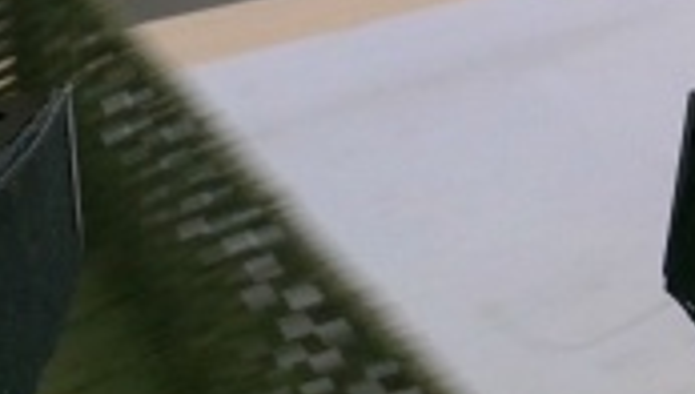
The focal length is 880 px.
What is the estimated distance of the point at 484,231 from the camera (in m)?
0.395

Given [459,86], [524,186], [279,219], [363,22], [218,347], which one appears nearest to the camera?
[279,219]

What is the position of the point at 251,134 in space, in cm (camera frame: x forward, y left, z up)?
(41.8, 4.7, 3.0)

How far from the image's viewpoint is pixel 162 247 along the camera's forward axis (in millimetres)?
276

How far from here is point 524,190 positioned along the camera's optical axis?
41.9 centimetres

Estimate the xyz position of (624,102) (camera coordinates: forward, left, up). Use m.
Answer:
(0.488, -0.152, 0.053)

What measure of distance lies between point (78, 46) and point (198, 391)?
0.121 m

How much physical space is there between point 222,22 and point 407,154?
0.149 meters

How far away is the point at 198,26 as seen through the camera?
494 millimetres

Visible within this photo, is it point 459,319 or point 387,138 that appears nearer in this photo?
point 459,319

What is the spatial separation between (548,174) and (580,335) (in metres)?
0.097

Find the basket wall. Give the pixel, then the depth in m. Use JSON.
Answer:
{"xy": [243, 303], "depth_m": 0.240}

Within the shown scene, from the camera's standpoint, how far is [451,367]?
33.7 centimetres

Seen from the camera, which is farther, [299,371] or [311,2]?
[311,2]

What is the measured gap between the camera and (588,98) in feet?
1.589

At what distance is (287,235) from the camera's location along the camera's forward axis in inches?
8.20

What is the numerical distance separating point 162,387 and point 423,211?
150 mm

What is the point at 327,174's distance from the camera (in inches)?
15.96
